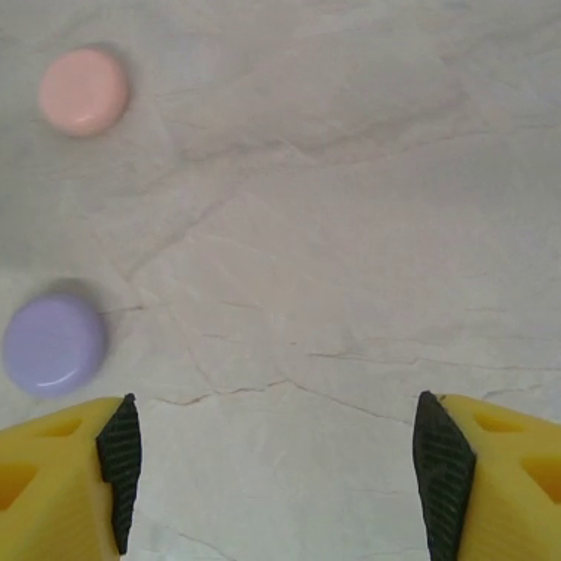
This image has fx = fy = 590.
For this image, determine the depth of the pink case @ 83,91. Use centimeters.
Somewhere near 31.0 centimeters.

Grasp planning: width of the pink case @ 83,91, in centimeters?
Approximately 5.0 centimeters.

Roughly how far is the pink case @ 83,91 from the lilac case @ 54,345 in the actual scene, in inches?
Roughly 5.2 inches in a straight line.

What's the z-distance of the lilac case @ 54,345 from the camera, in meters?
Depth: 0.277 meters.

